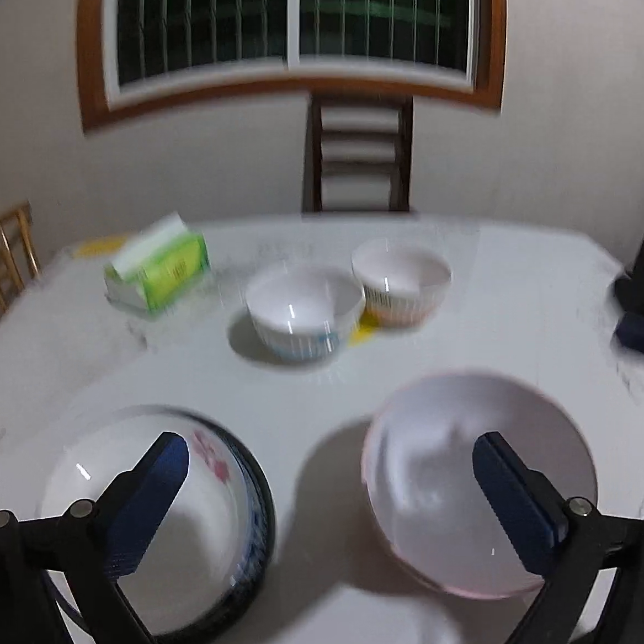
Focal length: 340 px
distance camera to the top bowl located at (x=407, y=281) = 0.427 m
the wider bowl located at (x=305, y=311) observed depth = 0.381 m
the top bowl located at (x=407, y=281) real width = 0.096 m
